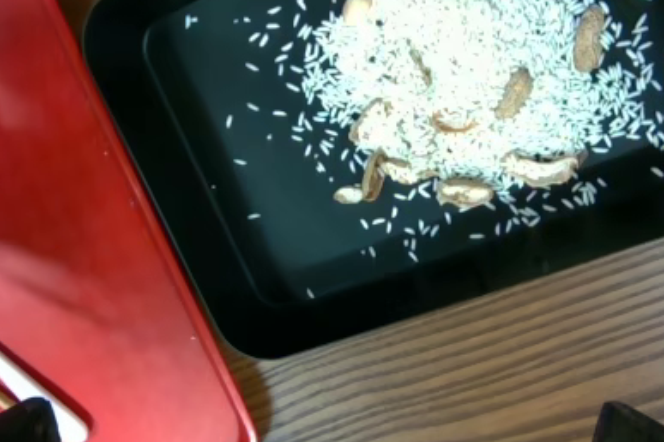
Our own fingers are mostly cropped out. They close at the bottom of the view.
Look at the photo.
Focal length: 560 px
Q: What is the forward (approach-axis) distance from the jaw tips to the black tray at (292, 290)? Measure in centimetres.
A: About 19.2 cm along the axis.
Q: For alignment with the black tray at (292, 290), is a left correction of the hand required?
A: Yes
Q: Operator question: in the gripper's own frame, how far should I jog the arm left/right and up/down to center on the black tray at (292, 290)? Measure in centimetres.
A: Shift 1.9 cm left and 9.0 cm down.
